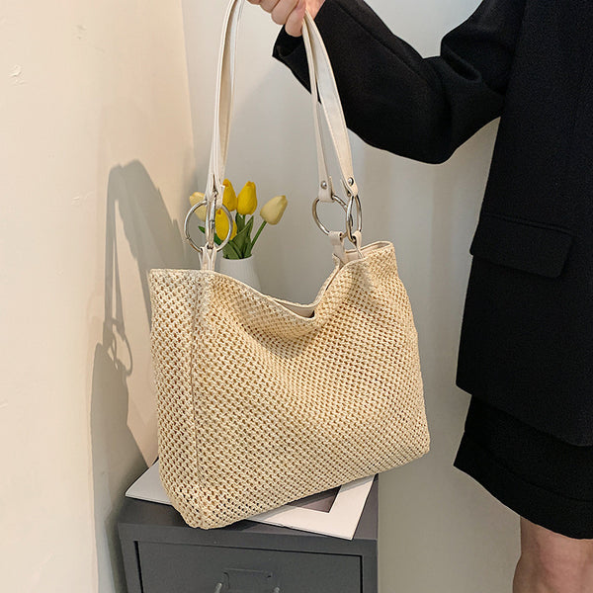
### What's the z-distance of the gray metal cabinet at (243,555) from the camera?
Options: 1.35 m | 2.25 m
1.35 m

